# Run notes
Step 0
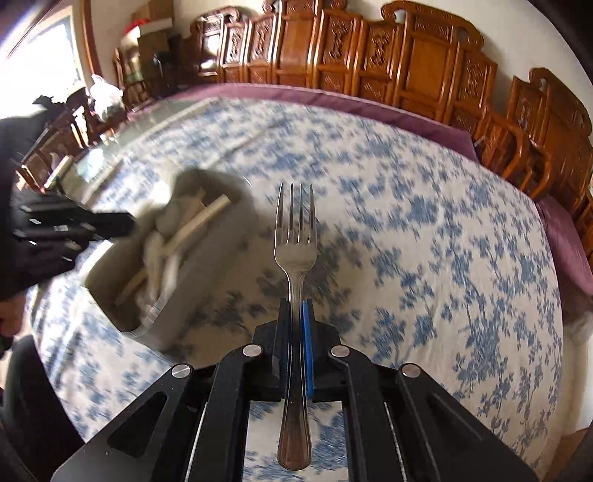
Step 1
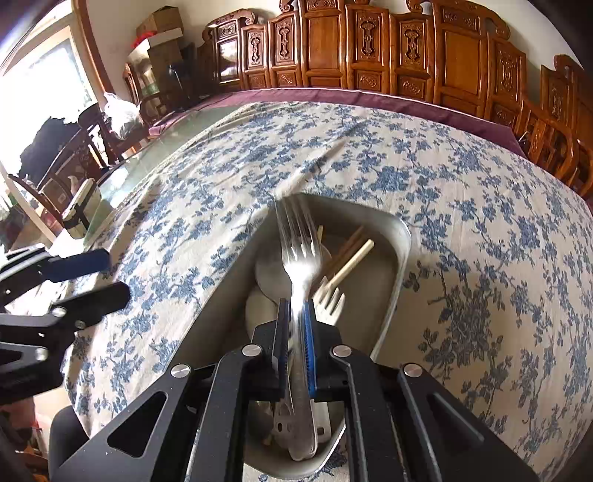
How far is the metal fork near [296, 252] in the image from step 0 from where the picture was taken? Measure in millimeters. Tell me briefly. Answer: It's about 139 millimetres away.
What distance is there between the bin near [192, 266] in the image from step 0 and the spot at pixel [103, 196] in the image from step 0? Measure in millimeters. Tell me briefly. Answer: About 368 millimetres apart.
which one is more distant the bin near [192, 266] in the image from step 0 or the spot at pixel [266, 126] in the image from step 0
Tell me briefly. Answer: The spot at pixel [266, 126] in the image from step 0 is farther.
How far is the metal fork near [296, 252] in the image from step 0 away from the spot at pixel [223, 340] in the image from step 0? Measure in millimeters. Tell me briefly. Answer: Around 122 millimetres, point to point.
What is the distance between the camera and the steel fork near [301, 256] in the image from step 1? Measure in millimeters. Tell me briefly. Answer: 184 millimetres or so.
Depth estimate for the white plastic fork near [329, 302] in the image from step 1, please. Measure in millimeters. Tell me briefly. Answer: Somewhere near 162 millimetres.
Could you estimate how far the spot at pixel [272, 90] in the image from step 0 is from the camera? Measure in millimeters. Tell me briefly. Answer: Estimated at 970 millimetres.
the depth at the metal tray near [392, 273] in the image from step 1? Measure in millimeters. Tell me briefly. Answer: Its depth is about 199 millimetres.
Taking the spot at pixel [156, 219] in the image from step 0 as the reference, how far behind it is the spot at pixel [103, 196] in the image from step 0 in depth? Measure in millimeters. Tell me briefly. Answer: 88 millimetres more distance.
